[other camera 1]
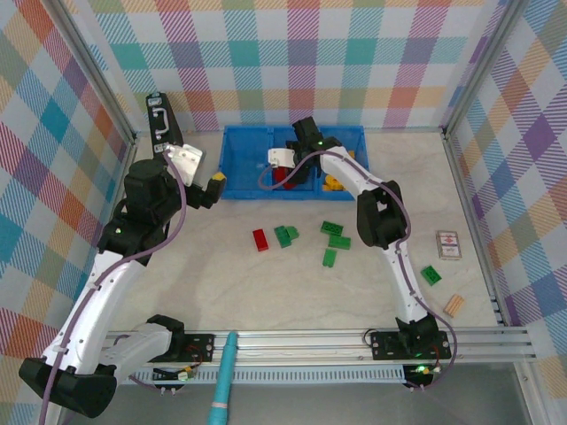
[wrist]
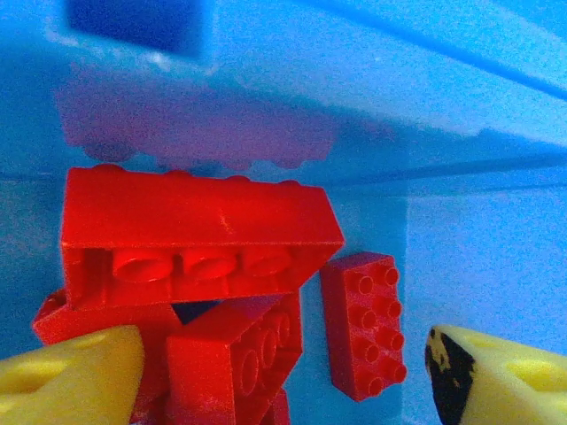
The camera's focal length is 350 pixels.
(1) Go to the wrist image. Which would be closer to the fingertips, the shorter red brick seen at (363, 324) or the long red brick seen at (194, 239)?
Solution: the long red brick
